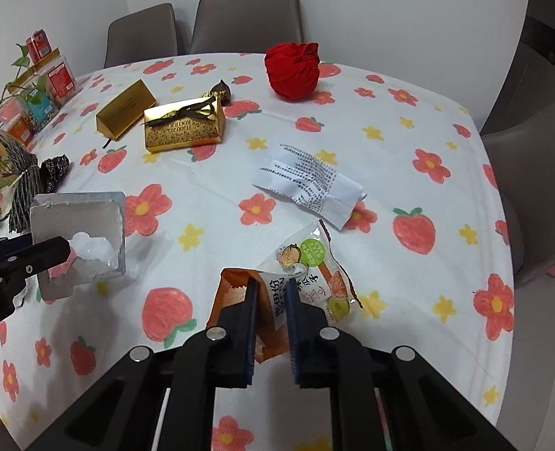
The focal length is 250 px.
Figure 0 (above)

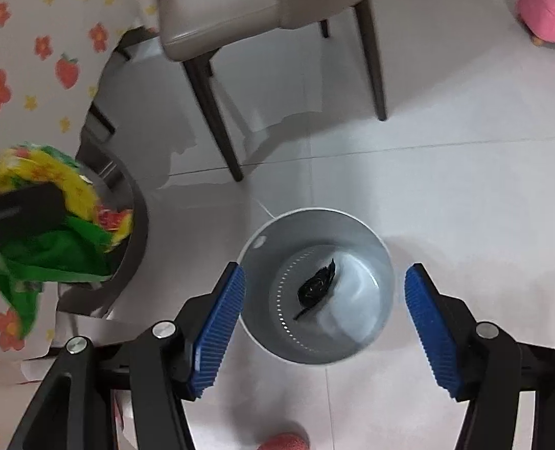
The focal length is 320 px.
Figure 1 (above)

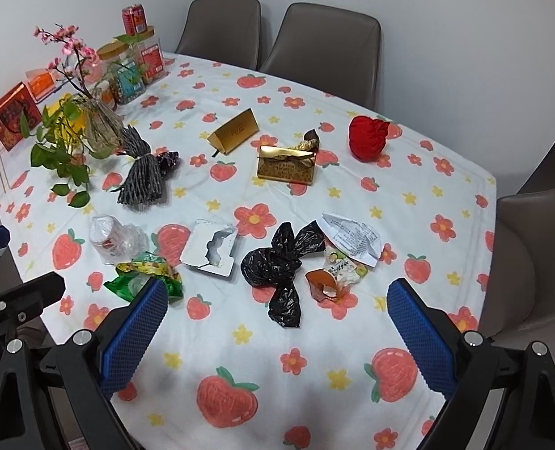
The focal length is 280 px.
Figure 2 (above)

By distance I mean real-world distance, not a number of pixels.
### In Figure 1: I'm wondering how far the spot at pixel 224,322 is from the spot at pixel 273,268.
51.1cm.

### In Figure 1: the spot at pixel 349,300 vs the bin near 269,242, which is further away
The spot at pixel 349,300.

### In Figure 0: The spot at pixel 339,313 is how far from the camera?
13.6cm.

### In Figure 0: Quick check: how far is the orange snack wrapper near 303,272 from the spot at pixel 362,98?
32.0cm.

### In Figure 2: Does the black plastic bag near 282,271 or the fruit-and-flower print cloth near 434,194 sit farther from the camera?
The fruit-and-flower print cloth.

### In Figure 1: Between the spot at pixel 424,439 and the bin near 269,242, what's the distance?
56.1cm.

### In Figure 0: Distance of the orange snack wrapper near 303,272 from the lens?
14.1cm.

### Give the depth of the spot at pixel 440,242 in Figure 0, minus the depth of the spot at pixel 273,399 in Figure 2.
-9.6cm.

